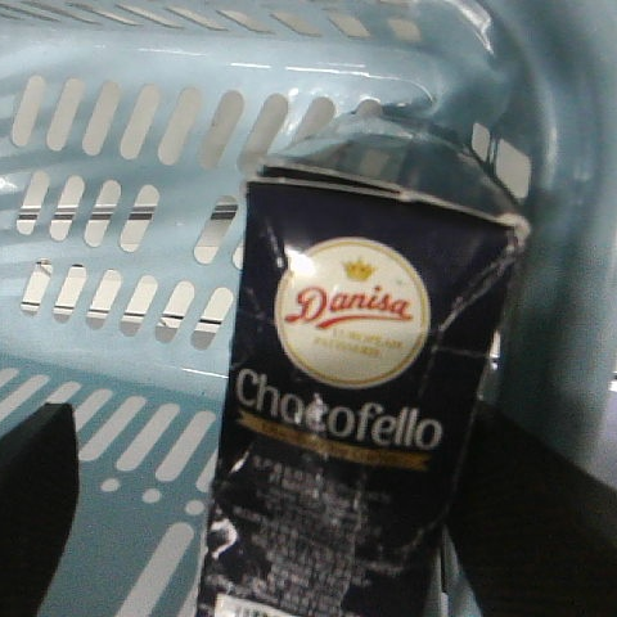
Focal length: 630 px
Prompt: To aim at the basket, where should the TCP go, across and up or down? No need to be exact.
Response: left 0.09 meters and up 0.03 meters

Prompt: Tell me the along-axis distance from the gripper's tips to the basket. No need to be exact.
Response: 0.18 meters

